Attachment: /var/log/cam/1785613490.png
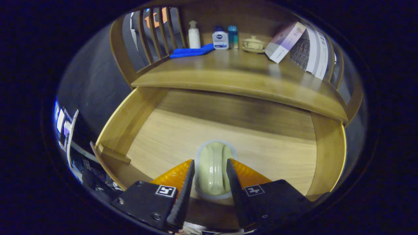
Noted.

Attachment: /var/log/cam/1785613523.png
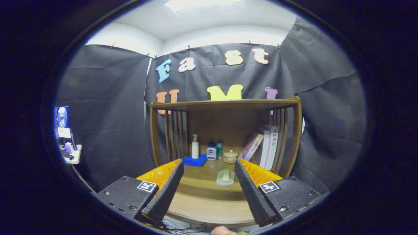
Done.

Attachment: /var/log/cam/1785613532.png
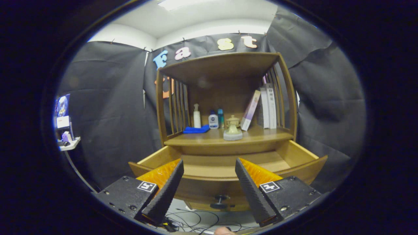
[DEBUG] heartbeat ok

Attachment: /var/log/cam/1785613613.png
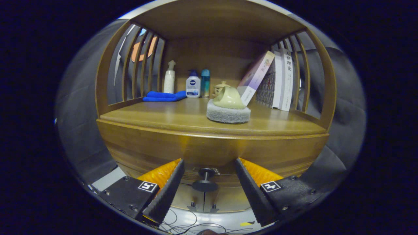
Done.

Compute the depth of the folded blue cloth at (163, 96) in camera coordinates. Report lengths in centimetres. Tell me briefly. Its depth is about 33.1 centimetres.
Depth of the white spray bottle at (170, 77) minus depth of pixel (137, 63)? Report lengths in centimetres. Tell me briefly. The white spray bottle at (170, 77) is 16.2 centimetres farther back.
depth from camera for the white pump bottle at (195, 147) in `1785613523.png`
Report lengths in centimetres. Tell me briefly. Looks like 65.4 centimetres.
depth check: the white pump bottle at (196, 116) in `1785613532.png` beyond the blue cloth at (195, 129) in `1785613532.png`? yep
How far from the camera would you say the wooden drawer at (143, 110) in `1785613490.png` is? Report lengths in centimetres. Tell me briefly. Close to 26.5 centimetres.
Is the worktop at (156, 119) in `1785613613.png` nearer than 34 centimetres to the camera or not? yep
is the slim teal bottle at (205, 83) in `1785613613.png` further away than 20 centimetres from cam yep
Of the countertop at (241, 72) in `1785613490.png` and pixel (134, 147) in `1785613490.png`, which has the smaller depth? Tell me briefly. The countertop at (241, 72) in `1785613490.png`, I think.
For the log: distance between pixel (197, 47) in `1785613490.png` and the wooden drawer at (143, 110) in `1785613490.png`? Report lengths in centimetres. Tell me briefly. About 35.2 centimetres.
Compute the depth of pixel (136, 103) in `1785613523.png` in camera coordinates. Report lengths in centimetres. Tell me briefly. 103.5 centimetres from the camera.
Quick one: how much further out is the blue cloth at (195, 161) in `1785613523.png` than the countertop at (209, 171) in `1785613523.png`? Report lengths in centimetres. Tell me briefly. About 8.7 centimetres further away.
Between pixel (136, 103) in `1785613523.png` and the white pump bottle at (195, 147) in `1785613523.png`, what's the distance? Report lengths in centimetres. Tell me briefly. The distance is about 99.3 centimetres.
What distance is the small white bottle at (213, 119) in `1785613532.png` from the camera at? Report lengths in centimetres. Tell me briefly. 68.2 centimetres or so.
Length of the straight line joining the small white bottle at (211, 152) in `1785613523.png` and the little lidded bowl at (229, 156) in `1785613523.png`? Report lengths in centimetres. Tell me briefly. 12.7 centimetres
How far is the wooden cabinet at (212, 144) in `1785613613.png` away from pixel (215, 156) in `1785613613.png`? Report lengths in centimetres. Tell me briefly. Estimated: 2.3 centimetres.
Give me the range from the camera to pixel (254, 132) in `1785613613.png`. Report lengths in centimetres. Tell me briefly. Depth: 12.8 centimetres.
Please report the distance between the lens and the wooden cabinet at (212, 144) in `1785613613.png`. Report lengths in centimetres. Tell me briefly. About 12.8 centimetres.
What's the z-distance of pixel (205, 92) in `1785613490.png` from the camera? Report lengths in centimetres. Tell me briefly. About 32.4 centimetres.
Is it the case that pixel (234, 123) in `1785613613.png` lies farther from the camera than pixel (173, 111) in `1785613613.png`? nope
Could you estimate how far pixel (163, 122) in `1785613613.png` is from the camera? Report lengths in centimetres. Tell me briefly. Close to 14.0 centimetres.
